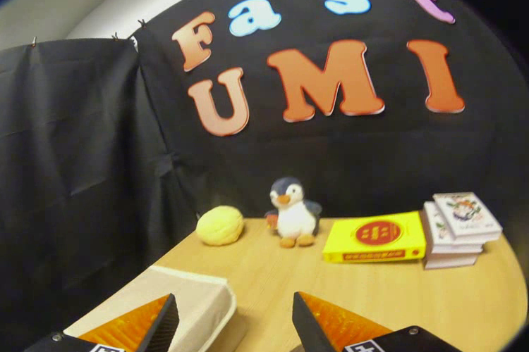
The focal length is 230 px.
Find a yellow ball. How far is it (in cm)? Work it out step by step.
Position in the image: (219, 225)
Opposite edges: (198, 238), (242, 216)
Apparent size = sqrt((242 - 198)^2 + (238 - 216)^2) = 49 px
Physical size: about 17.4 cm
Distance = focal length * physical size / apparent size = 230 * 17.4 / 49 = 81.7 cm
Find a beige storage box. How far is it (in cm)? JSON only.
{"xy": [197, 306], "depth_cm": 29.7}
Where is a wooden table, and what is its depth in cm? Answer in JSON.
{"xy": [409, 292], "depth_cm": 35.8}
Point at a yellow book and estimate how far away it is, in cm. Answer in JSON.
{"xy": [375, 236], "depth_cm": 52.0}
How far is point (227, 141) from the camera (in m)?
1.004
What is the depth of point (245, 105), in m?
0.870
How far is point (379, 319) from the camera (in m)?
0.330
